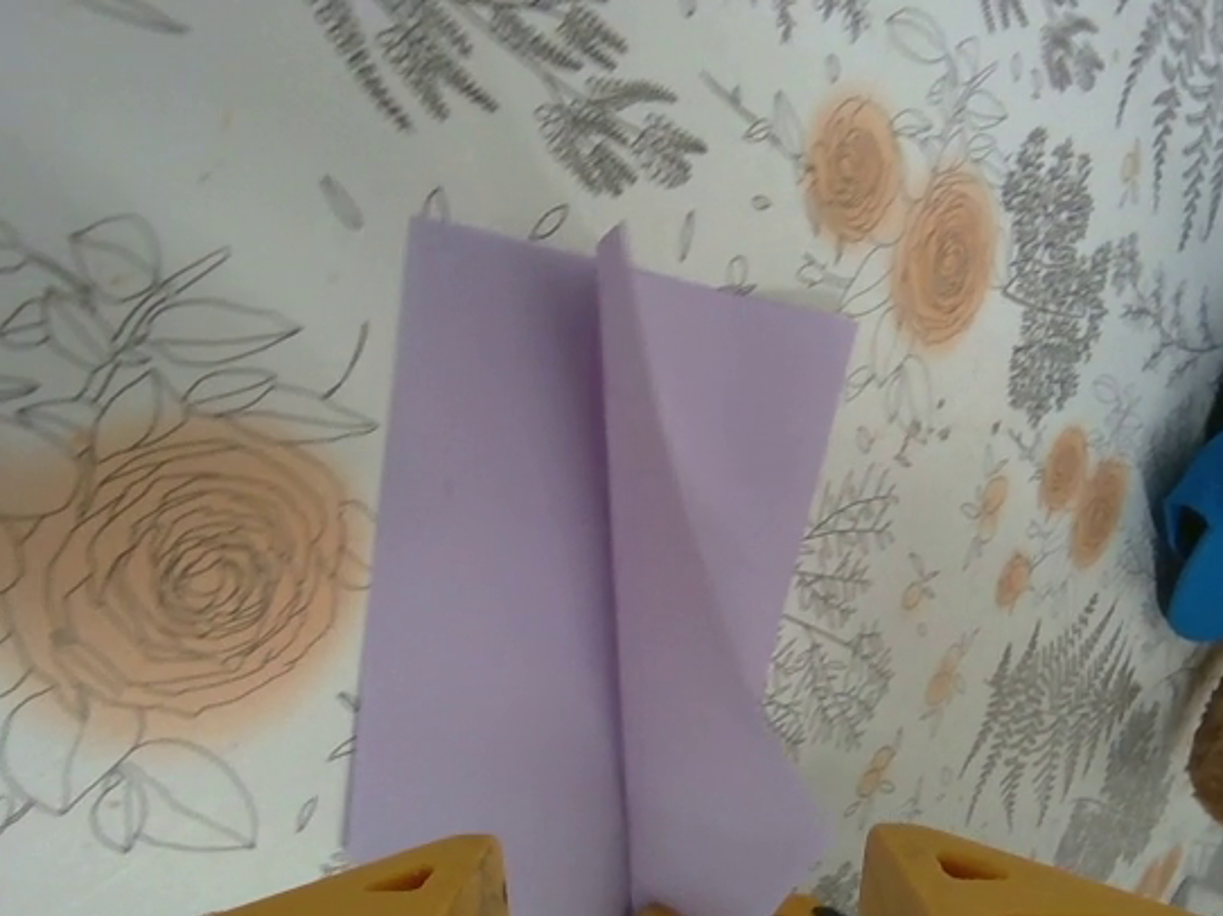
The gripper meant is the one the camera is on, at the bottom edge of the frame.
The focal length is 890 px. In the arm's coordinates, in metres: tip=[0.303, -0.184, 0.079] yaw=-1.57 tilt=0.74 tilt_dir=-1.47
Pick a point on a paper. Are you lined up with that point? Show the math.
Paper: at (517, 565)
Going straight down, the gripper lands at: (390, 648)
Gap right in the picture ≈ 0.024 m
Gap up in the picture ≈ 0.007 m
Picture right, in the arm's axes = (cos(yaw), sin(yaw)) = (cos(-1.57), sin(-1.57)) = (0.001, -1.000)
Picture up, in the arm's axes = (-sin(yaw), cos(yaw)) = (1.000, 0.001)
Move = gap right × picture right + gap up × picture up = 0.024 × (0.001, -1.000) + 0.007 × (1.000, 0.001) = (0.007, -0.024) m
Target = tip + move = (0.303, -0.184) + (0.007, -0.024) = (0.310, -0.208) m
Length of the move = √(0.007² + (-0.024)²) = 0.025 m
Lined up (within 0.02 m)? 0.025 ≥ 0.02, so no
